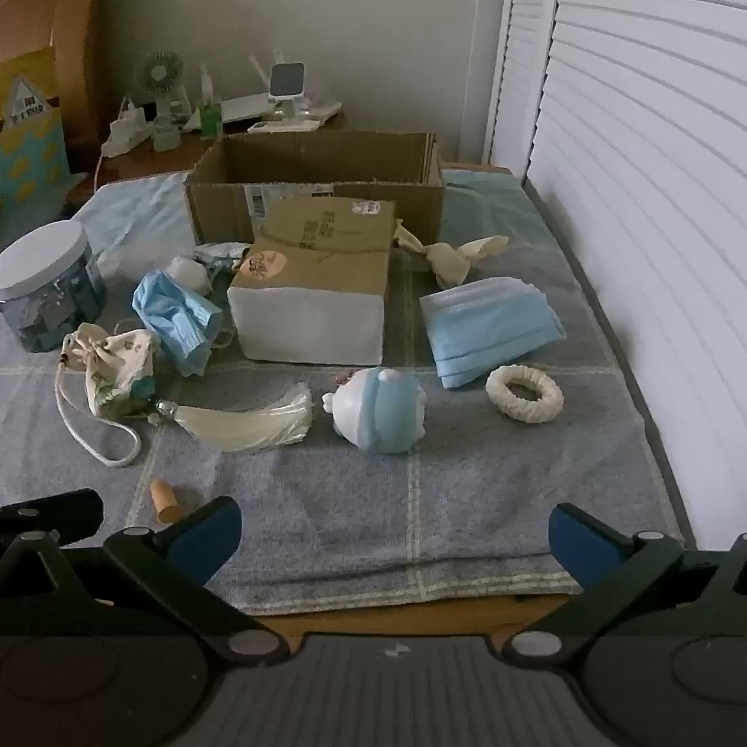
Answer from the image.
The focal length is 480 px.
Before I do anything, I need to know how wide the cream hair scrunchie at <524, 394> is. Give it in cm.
4.9 centimetres

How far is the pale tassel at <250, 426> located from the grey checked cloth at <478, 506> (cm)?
13.2 centimetres

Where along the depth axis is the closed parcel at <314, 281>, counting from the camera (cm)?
26.9 centimetres

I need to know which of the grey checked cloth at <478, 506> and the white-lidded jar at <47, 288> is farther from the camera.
the white-lidded jar

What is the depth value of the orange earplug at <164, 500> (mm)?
223 millimetres

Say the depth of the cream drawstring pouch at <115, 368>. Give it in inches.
10.5 inches

